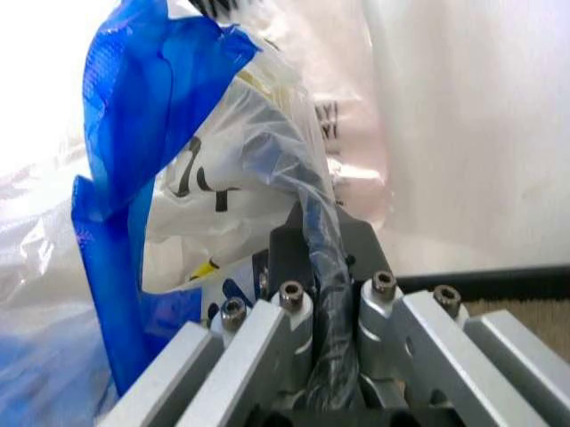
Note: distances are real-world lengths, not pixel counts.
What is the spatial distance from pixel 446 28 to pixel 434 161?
0.412 feet

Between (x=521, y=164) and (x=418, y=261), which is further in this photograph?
(x=418, y=261)

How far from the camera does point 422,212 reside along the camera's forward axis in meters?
0.429

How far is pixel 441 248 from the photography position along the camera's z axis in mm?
449

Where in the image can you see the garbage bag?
[223, 179]

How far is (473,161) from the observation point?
0.377 meters

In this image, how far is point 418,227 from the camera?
441mm

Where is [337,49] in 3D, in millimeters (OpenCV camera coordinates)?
(57, -125, 292)

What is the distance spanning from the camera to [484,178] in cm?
38.4

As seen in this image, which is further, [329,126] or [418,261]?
[418,261]

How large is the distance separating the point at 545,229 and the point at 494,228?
0.060m

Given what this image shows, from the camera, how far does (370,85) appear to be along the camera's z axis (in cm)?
29.0

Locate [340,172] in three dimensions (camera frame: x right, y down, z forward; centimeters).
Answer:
(7.3, -3.9, 35.6)

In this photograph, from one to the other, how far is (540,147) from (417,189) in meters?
0.142

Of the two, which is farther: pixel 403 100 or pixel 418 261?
pixel 418 261

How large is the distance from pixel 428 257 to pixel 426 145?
0.495ft

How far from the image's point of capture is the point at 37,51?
480 mm

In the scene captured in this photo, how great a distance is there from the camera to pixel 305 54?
31.6 centimetres
